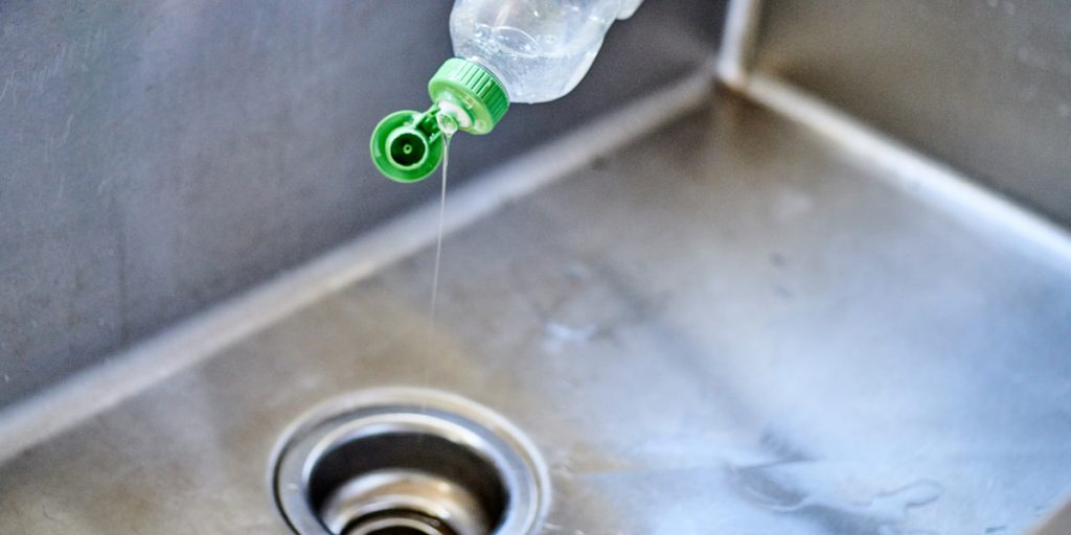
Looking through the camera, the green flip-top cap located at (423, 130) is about 67.7 cm away.
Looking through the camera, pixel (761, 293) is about 83.3 cm away.
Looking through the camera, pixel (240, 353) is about 77.3 cm away.
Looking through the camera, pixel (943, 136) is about 89.8 cm away.
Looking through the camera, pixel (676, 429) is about 75.8 cm away.
